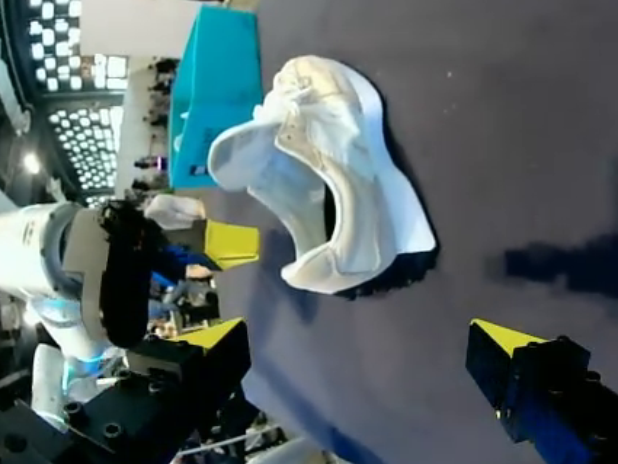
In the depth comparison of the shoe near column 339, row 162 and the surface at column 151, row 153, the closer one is the shoe near column 339, row 162.
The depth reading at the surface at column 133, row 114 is 610.6 centimeters.
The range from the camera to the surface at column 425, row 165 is 24.8 centimeters.
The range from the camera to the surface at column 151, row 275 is 24.9 centimeters.
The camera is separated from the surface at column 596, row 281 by 13.0 centimeters.
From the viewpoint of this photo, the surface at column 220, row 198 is 83.1 centimeters away.
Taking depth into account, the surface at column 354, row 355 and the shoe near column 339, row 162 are 25.2 centimeters apart.
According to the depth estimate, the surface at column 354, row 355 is 36.4 centimeters from the camera.
